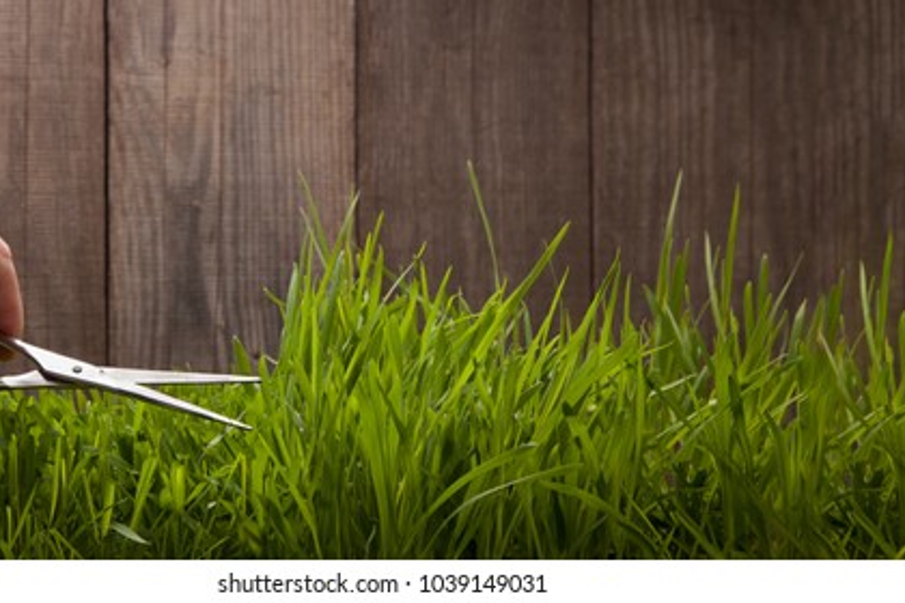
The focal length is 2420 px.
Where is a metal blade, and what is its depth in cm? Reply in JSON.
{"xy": [149, 397], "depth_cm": 92.7}
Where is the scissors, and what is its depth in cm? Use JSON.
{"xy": [57, 375], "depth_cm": 95.4}
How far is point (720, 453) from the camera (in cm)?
91.1
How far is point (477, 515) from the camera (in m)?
0.889
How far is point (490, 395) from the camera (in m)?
0.943
